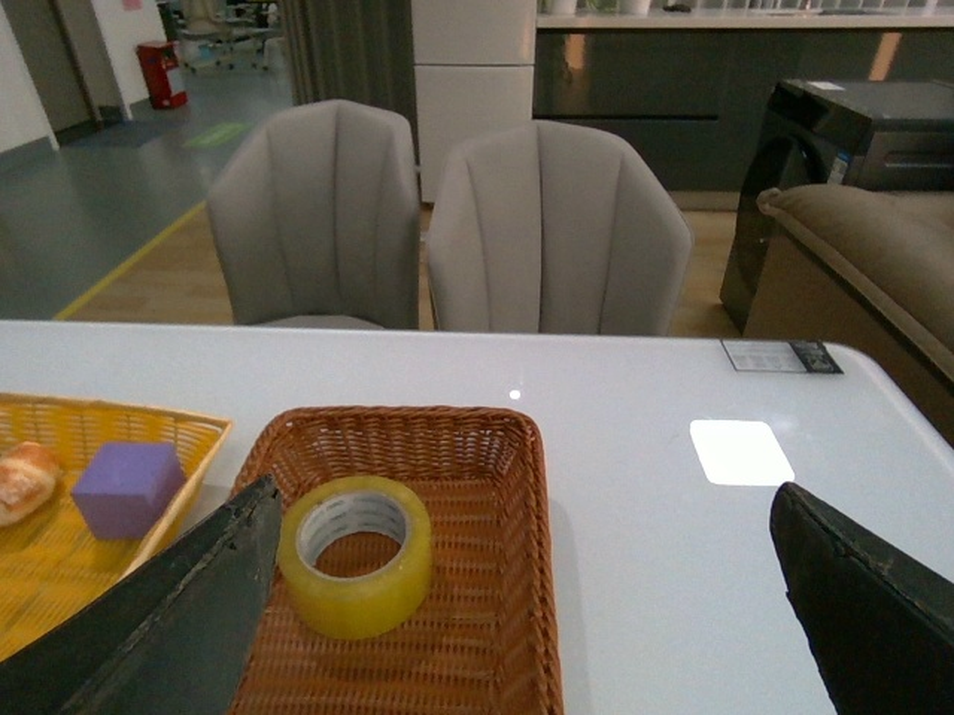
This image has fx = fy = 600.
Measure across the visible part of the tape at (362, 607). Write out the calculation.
Real span ≈ 12.2 cm
Opposite edges: (351, 477), (358, 638)
Apparent span = √((358 − 351)² + (638 − 477)²) = 161 px
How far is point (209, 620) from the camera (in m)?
0.078
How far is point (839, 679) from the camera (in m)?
0.082
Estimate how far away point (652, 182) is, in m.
0.999
